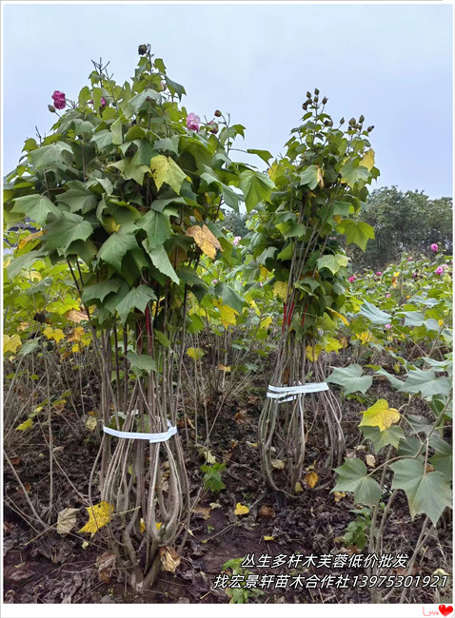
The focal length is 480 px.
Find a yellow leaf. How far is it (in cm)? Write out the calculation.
Pixel: (380, 415)
Endpoints: (362, 418), (399, 413)
Apparent span = sqrt((399 - 362)^2 + (418 - 413)^2) = 37 px
Real span: about 10.8 cm
Distance = focal length * real span / apparent span = 480 * 10.8 / 37 = 140.1 cm
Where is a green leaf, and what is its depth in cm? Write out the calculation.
Pixel: (422, 489)
Endpoints: (396, 462), (443, 510)
Apparent span = sqrt((443 - 396)^2 + (510 - 462)^2) = 67 px
Real span: about 17.0 cm
Distance = focal length * real span / apparent span = 480 * 17.0 / 67 = 121.8 cm
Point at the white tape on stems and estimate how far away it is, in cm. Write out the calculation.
Pixel: (143, 435)
Endpoints: (104, 432), (174, 434)
Apparent span = sqrt((174 - 104)^2 + (434 - 432)^2) = 70 px
Real span: about 22.4 cm
Distance = focal length * real span / apparent span = 480 * 22.4 / 70 = 153.6 cm
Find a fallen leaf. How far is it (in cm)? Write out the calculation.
Pixel: (97, 517)
Endpoints: (86, 531), (108, 504)
Apparent span = sqrt((108 - 86)^2 + (531 - 504)^2) = 35 px
Real span: about 11.4 cm
Distance = focal length * real span / apparent span = 480 * 11.4 / 35 = 156.3 cm
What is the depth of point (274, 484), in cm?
213.4
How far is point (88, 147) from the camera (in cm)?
146.2
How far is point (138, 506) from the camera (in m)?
1.561
